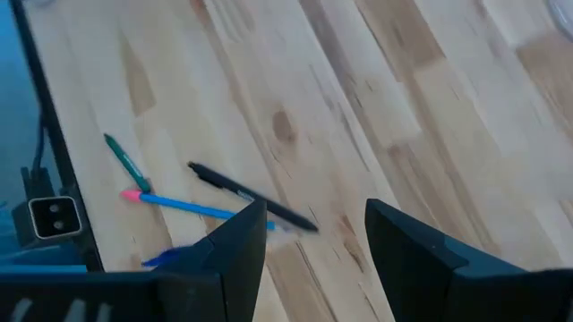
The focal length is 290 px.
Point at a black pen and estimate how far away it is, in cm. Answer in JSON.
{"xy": [208, 174], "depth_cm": 29.0}
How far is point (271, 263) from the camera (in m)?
0.27
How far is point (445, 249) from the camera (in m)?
0.07
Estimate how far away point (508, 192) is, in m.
0.23
